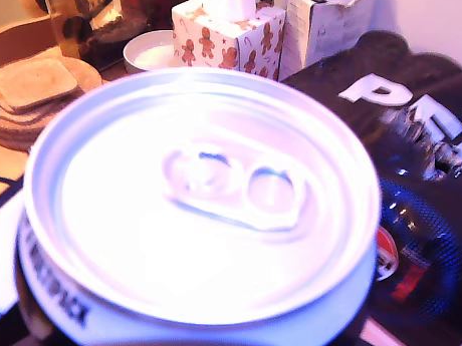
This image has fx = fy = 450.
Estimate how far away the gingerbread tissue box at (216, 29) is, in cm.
59.2
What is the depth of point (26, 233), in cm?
7.7
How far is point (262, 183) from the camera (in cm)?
8.2
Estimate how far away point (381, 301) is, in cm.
40.6
